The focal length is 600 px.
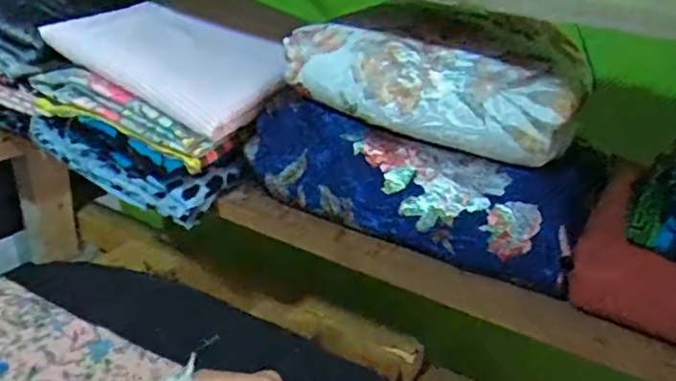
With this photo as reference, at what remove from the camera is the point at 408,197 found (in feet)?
1.573

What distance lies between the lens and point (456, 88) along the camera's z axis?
450 millimetres

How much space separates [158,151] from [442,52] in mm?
258

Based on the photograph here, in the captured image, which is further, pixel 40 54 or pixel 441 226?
pixel 40 54

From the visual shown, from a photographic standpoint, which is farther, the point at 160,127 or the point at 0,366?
the point at 0,366

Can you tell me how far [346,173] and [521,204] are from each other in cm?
14.2

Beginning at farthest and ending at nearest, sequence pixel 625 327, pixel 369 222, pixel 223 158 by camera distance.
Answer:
1. pixel 223 158
2. pixel 369 222
3. pixel 625 327

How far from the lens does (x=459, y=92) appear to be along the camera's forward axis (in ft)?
1.471

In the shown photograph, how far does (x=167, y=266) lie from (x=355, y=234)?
1.293 ft

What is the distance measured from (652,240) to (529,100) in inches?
5.08

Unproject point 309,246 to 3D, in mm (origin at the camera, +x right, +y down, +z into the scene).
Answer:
(-25, 49, 526)

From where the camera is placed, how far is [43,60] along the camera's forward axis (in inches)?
23.39

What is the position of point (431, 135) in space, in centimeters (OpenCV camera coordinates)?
(7.3, -4.3, 47.4)

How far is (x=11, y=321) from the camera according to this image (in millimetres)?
670

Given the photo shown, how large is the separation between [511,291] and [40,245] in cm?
69.2

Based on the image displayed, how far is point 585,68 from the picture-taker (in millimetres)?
566

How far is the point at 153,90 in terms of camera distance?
0.540 m

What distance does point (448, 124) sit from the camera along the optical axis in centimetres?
46.2

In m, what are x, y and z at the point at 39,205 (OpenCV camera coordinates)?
(-0.416, 0.021, 0.841)

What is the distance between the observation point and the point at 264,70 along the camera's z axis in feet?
1.826

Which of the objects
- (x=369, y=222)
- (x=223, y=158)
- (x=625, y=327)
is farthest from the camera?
(x=223, y=158)
